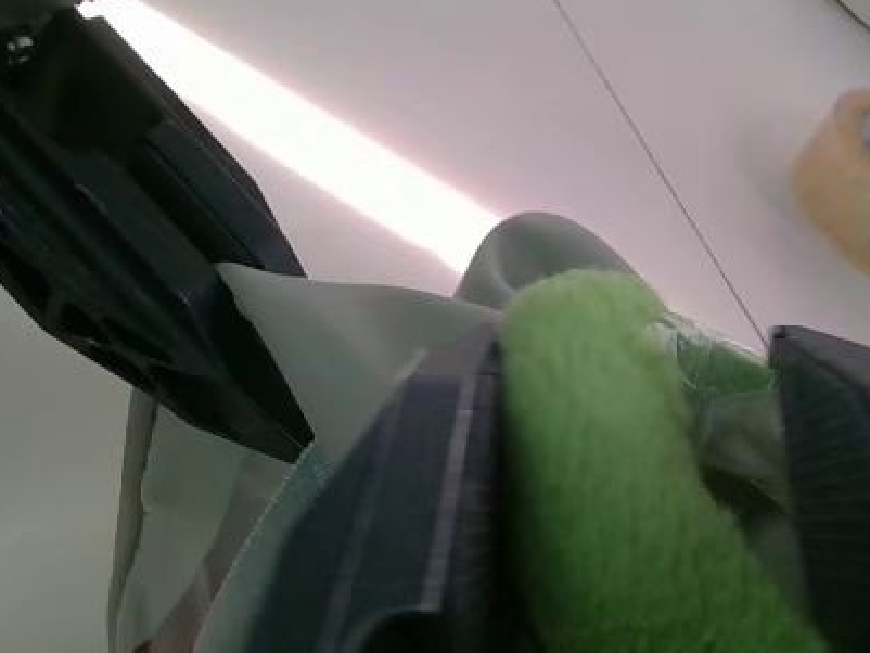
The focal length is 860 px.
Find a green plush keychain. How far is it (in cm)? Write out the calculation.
Pixel: (634, 500)
Opposite edges: (536, 634), (746, 534)
Apparent size = √((746 - 536)² + (634 - 534)²) = 233 px
Real size ≈ 2.1 cm
Distance from the camera = focal length × real size / apparent size = 860 × 2.1 / 233 = 7.8 cm
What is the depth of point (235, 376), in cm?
11.8
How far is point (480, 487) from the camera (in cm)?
7.0
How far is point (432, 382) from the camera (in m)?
0.080
